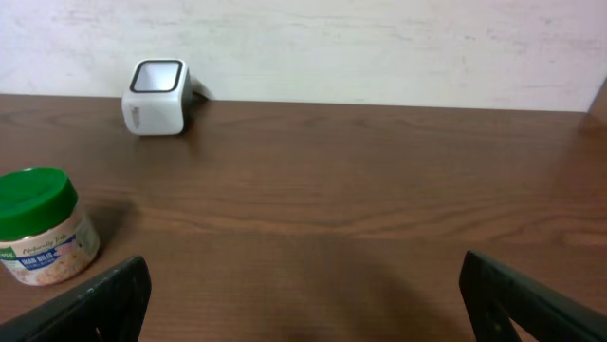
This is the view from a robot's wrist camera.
Under 30 centimetres from the camera, the point at (81,86)? Yes or no?
no
Estimate the distance that separates the point at (343,260) and the point at (81,86). Reply in plain English.
Best guess: 59.9 centimetres.
Can you tell how far the point at (562,149) is from the camera? Reply in plain English.
The camera is 46.0 centimetres from the point at (562,149).
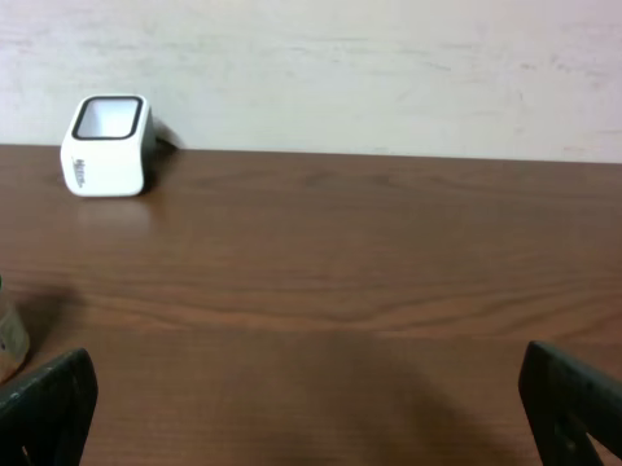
Under 10 centimetres from the camera, the point at (61,354)? Yes or no?
no
Estimate the distance that separates the point at (261,356) and the point at (61,354). Reply in plain English.
Best guess: 13.8 centimetres.
Can you tell how far the point at (185,348) is from the camera? Reply in plain English.
The camera is 29.3 centimetres from the point at (185,348).
